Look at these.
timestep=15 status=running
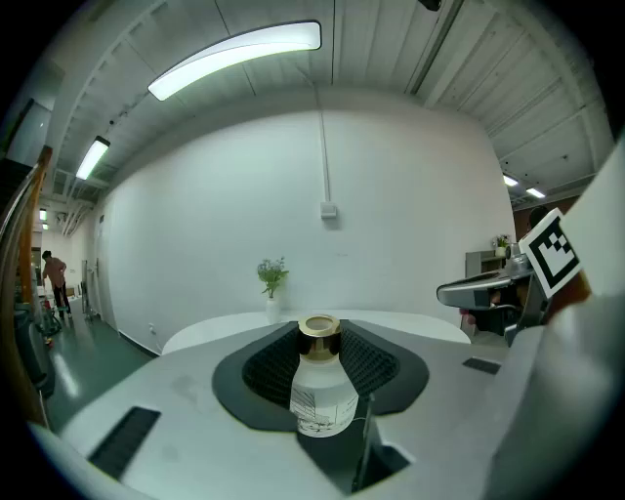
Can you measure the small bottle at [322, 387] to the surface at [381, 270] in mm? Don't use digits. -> six hundred seventy-five millimetres
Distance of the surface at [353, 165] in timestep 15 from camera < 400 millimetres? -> no
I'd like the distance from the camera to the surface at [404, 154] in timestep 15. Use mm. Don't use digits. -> eight hundred twenty-five millimetres
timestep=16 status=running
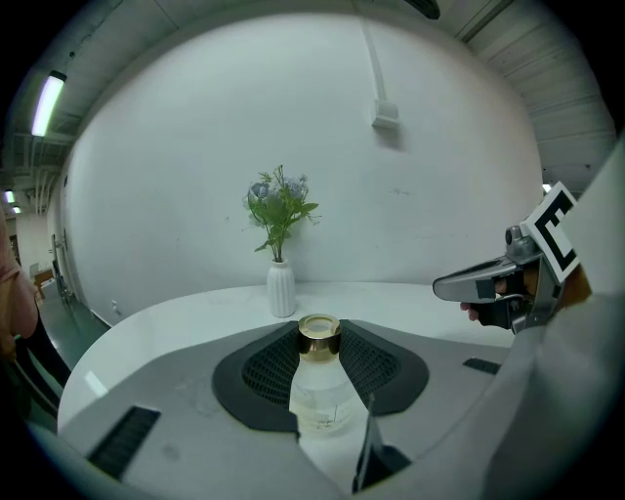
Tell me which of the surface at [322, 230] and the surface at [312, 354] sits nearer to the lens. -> the surface at [312, 354]
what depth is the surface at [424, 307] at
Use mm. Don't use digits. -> three hundred nineteen millimetres
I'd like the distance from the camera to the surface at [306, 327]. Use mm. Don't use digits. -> one hundred three millimetres
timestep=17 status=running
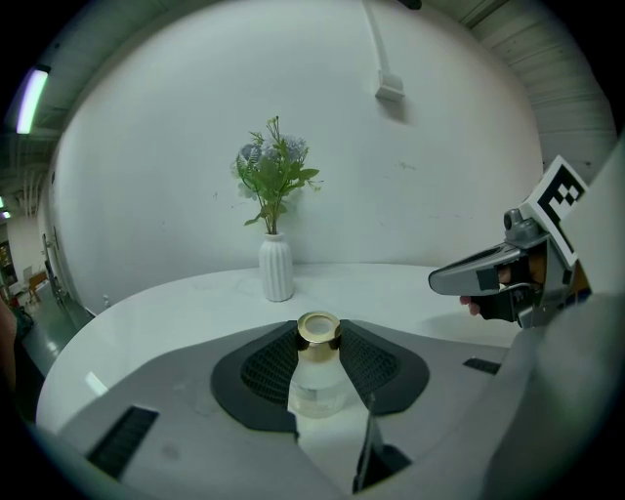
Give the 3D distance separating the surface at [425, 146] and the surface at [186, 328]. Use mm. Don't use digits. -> seven hundred forty-five millimetres
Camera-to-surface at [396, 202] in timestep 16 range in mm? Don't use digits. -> four hundred thirty-five millimetres
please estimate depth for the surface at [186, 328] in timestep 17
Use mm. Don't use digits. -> one hundred seventy millimetres
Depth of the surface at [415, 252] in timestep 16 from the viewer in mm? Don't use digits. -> four hundred sixty-seven millimetres
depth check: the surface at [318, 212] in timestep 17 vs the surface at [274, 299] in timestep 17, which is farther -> the surface at [318, 212] in timestep 17
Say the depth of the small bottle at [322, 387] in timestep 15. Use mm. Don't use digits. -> two hundred eighty-nine millimetres
